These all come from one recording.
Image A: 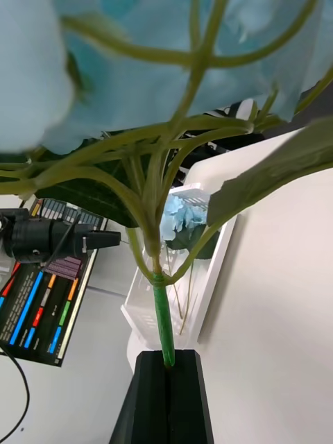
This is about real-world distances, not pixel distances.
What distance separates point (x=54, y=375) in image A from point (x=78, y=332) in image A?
Around 38 cm.
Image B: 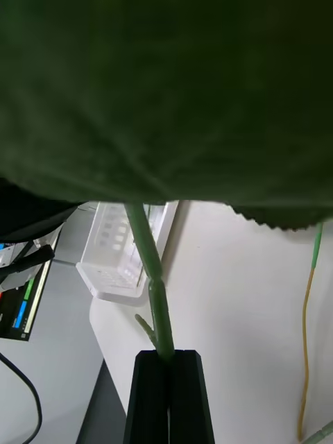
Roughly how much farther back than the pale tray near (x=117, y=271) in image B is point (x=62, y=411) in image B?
Around 163 cm.
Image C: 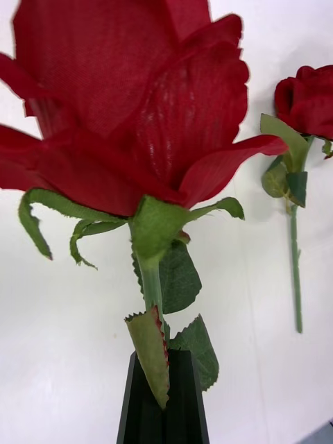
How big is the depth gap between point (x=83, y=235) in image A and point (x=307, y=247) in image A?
Around 10 cm.
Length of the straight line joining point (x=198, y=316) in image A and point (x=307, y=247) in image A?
Around 26 cm.
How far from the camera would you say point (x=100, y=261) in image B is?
Around 75 cm.
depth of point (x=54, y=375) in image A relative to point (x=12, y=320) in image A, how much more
Around 54 cm.
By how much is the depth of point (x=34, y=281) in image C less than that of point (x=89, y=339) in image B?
216 cm.
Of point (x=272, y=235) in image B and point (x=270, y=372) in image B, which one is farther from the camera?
Point (x=272, y=235) in image B.
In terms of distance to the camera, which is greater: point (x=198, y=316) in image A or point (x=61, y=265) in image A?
Point (x=61, y=265) in image A.
